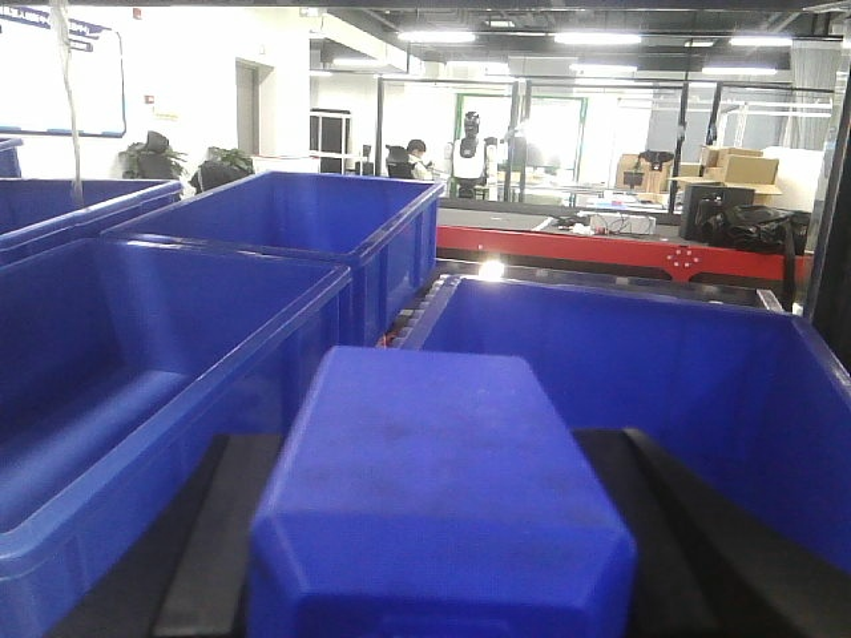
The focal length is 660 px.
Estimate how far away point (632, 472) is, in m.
0.10
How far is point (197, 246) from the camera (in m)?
0.78
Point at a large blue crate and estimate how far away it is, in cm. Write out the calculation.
Position in the image: (435, 505)
Opposite edges: (266, 493), (604, 493)
Span in pixels = 604 − 266 = 338 px
Physical span ≈ 3.9 cm
Depth = focal length × physical span ÷ span in pixels = 660 × 3.9 ÷ 338 = 7.6 cm
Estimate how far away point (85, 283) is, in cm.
79.0
